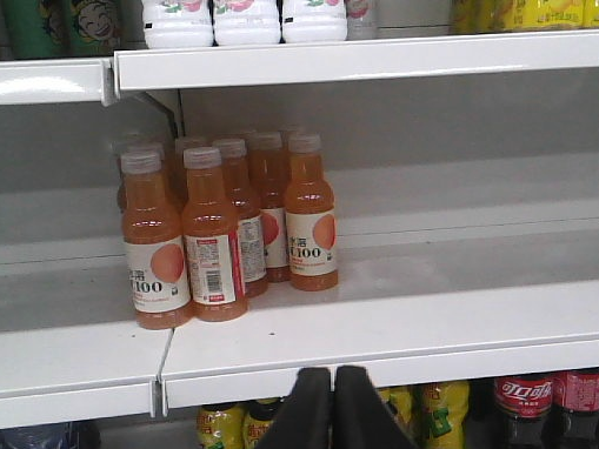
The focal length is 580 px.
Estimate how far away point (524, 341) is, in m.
0.61
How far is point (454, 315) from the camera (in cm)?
67.7
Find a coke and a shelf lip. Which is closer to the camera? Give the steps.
Coke: at (524, 394), depth ≈ 79.4 cm
Shelf lip: at (374, 59), depth ≈ 48.4 cm
Comparison: 48.4 < 79.4
Closer to the camera: shelf lip
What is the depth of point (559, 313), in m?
0.67
